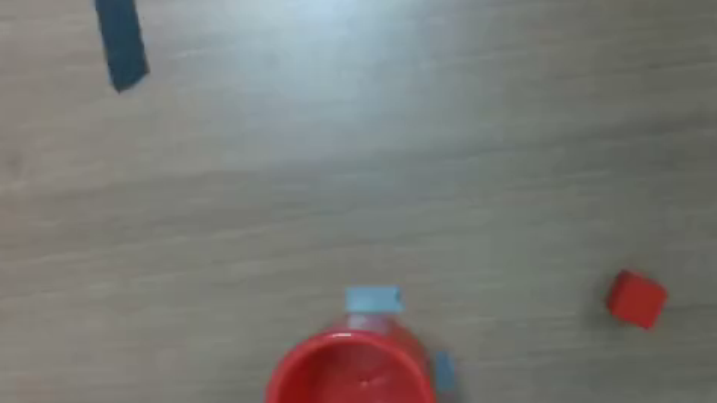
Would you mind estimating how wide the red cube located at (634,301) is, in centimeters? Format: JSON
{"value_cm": 3.1}
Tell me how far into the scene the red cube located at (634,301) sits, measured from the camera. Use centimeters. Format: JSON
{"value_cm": 54.0}
